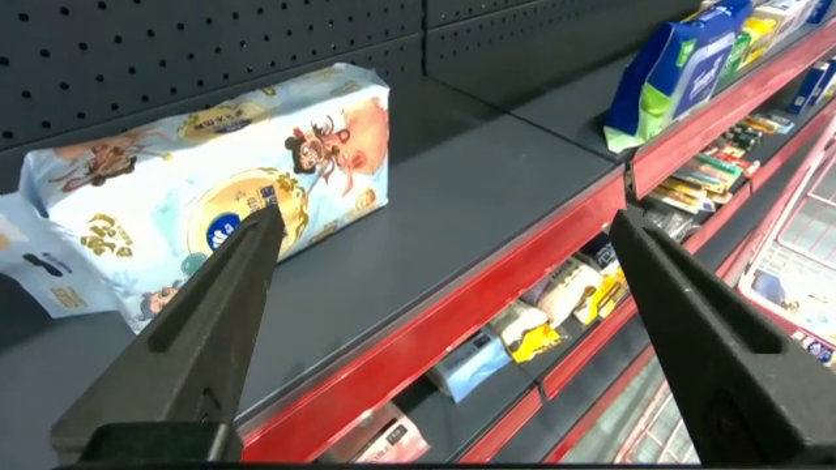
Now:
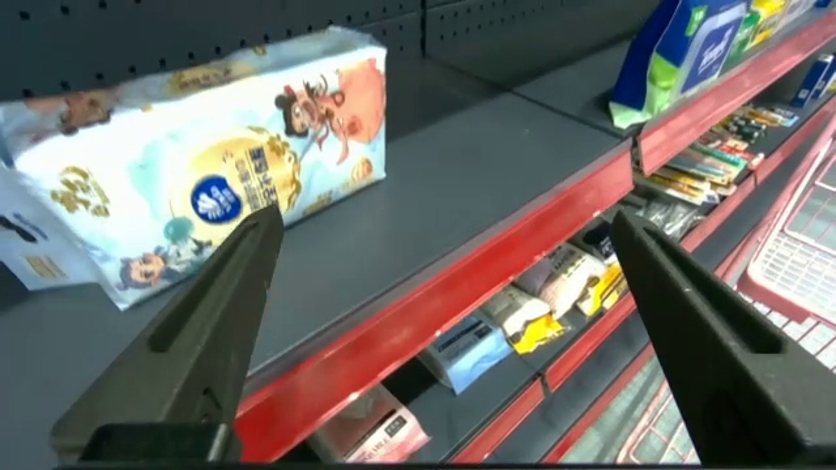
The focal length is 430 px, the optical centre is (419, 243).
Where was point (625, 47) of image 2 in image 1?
[619, 72]
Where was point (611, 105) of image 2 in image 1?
[606, 129]
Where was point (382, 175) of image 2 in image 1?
[384, 202]
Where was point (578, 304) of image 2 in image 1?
[574, 313]
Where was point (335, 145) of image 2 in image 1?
[340, 178]
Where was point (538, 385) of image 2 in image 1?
[536, 393]
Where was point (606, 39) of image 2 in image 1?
[603, 57]
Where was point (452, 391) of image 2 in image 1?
[451, 399]
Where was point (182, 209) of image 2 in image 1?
[198, 246]
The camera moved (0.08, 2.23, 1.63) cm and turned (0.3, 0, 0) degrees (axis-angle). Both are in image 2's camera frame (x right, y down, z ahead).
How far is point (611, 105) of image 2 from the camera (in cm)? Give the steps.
In image 1: (606, 129)
Lens distortion: small
With the camera's turn undone = (606, 129) rotated by (-0.3, 0, 0) degrees = (606, 131)
Shift in y = 131 - 105 = 26 px
Pixels from centre = 131 - 243 = -112 px
Depth = (focal length * move down - pixels from centre * move ahead) / shift = (430 * 2.23 - (-112) * 1.63) / 26 = (958.9 - (-182.56)) / 26 = 1141.46 / 26 = 43.9 cm
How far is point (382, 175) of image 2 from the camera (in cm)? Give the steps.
In image 1: (384, 202)
Lens distortion: small
With the camera's turn undone = (384, 202) rotated by (-0.3, 0, 0) degrees = (384, 204)
Shift in y = 204 - 175 = 29 px
Pixels from centre = 204 - 243 = -39 px
Depth = (focal length * move down - pixels from centre * move ahead) / shift = (430 * 2.23 - (-39) * 1.63) / 29 = (958.9 - (-63.57)) / 29 = 1022.47 / 29 = 35.3 cm
